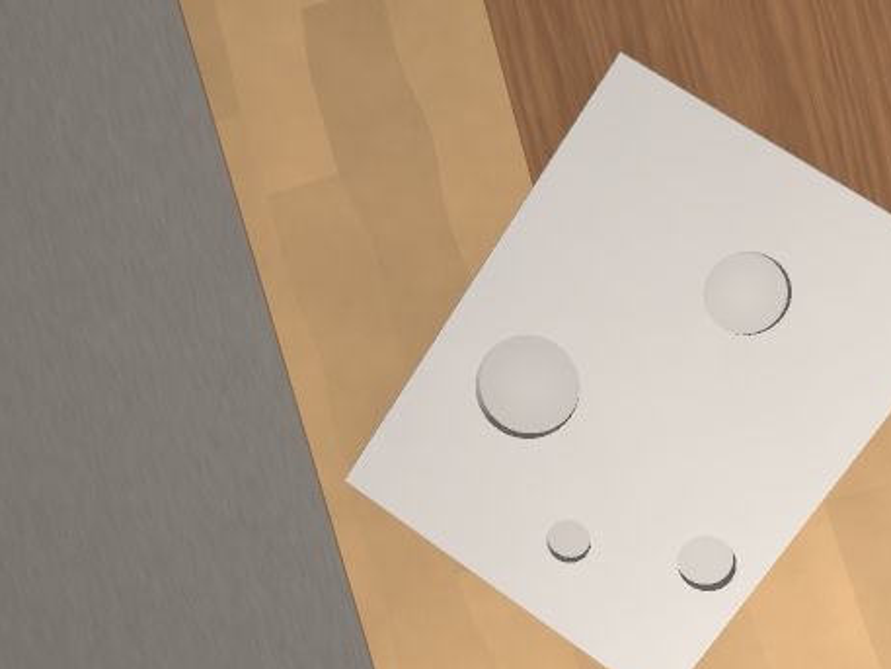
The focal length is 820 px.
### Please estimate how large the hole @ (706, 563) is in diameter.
2.3 centimeters

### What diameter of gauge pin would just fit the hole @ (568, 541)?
1.8 centimeters

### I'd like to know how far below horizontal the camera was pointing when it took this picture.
79 deg

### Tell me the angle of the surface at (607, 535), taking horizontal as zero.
0 deg

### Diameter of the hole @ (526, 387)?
4.3 centimeters

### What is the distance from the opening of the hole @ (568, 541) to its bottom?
0.7 centimeters

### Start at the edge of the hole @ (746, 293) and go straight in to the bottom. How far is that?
0.7 centimeters

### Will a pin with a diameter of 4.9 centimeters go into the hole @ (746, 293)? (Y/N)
N

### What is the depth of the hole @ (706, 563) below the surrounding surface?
0.8 centimeters

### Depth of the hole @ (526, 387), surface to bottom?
1.3 centimeters

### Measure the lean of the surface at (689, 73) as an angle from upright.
90 deg

